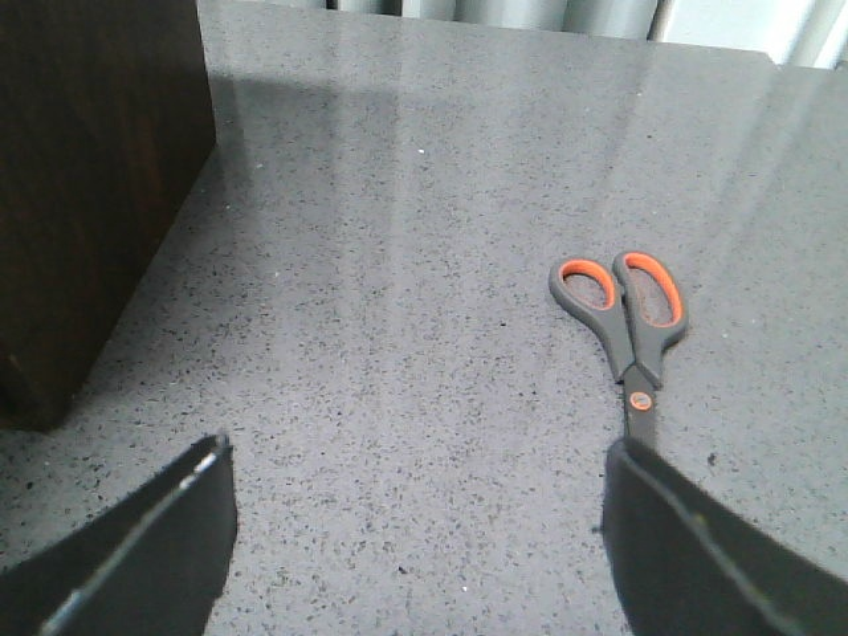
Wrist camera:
Q: Measuring x from the photo's centre, increasing to the right, is the handle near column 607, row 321's horizontal error negative or positive?
A. positive B. negative
A: A
Q: If the two vertical halves of the frame changed places, would the handle be found to the right of the centre line?
A. no B. yes
A: A
Q: Suppose the robot wants the scissors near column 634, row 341 dead centre in its view. Should it rotate the camera right or left?
A. right B. left
A: A
Q: After giving the photo a quarter turn to the left, is the gripper below or above the scissors?
A. above B. below
A: B
